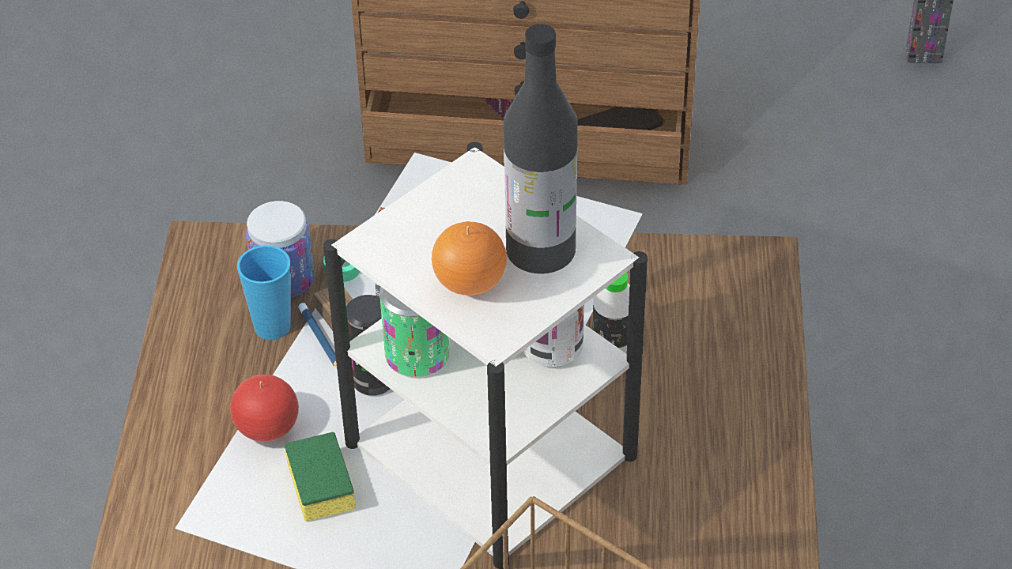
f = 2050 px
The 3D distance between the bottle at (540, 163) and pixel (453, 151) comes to 1.59 m.
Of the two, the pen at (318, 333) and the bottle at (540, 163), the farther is the pen.
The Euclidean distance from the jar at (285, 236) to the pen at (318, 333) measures 0.13 m.
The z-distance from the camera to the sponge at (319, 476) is 2.41 m.
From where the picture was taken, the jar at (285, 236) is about 2.58 m away.
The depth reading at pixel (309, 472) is 2.41 m.
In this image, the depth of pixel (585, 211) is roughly 2.76 m.
